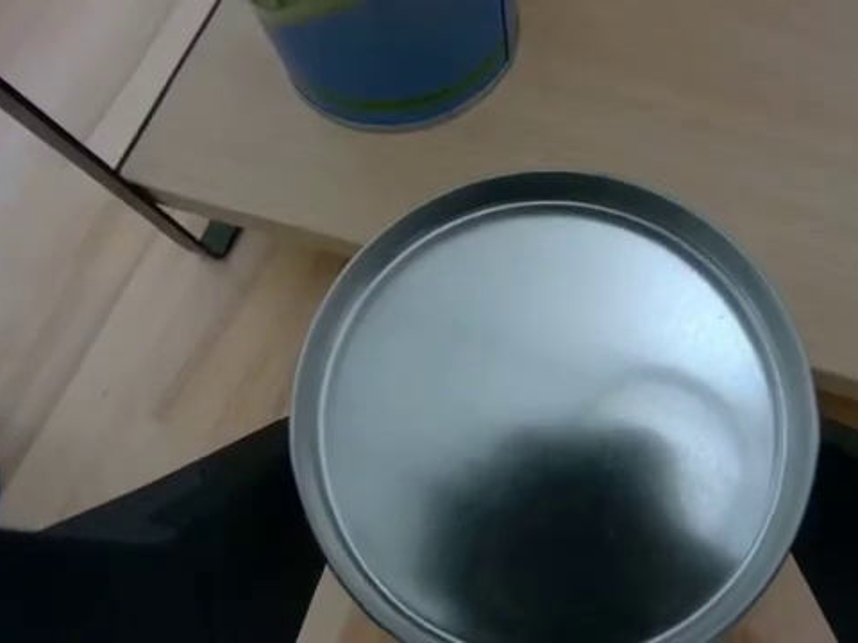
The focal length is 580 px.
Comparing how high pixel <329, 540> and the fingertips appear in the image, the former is lower.
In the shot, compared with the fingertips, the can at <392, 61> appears higher.
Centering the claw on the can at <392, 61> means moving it 39 mm to the left and 68 mm up.
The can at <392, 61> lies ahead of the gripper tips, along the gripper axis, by 54 mm.
